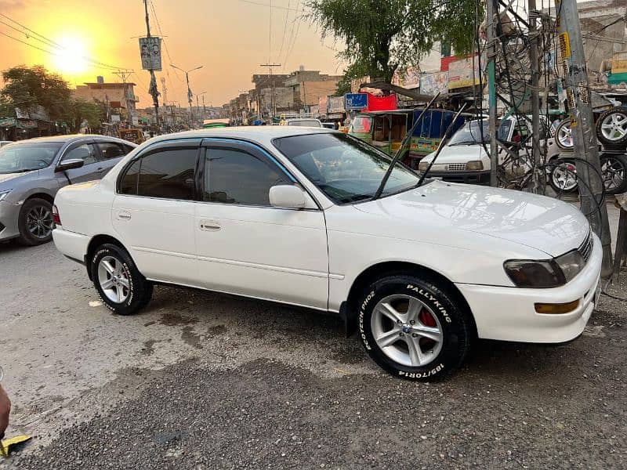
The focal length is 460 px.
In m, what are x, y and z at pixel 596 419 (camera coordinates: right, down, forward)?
(1.58, 1.03, 2.57)

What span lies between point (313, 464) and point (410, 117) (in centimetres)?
1218

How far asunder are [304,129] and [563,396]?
9.06ft

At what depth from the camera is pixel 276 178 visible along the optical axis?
3.42m

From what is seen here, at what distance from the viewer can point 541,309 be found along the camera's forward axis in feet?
8.41

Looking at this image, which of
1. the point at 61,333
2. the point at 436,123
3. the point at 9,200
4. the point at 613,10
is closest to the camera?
the point at 61,333

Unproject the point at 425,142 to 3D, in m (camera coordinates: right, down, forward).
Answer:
(3.01, -2.48, 12.32)

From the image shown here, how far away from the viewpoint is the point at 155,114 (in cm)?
3906

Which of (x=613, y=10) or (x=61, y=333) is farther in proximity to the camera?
(x=613, y=10)

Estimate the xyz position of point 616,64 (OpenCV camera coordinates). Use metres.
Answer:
(12.27, -6.91, 18.67)

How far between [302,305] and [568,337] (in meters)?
1.71

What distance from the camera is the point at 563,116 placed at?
33.8 feet

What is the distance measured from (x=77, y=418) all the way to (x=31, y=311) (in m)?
2.45

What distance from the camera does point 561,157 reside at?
9.01 metres

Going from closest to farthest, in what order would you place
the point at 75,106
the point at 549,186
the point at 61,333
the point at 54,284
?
the point at 61,333, the point at 54,284, the point at 549,186, the point at 75,106

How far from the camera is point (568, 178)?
29.3 feet

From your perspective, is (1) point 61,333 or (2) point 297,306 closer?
(2) point 297,306

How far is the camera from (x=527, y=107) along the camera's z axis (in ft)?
27.3

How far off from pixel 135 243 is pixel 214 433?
6.75ft

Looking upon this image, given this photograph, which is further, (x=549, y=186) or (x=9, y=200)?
(x=549, y=186)

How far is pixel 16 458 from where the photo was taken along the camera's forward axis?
8.35 feet

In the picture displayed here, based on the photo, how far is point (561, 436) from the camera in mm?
2447

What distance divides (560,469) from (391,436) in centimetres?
83
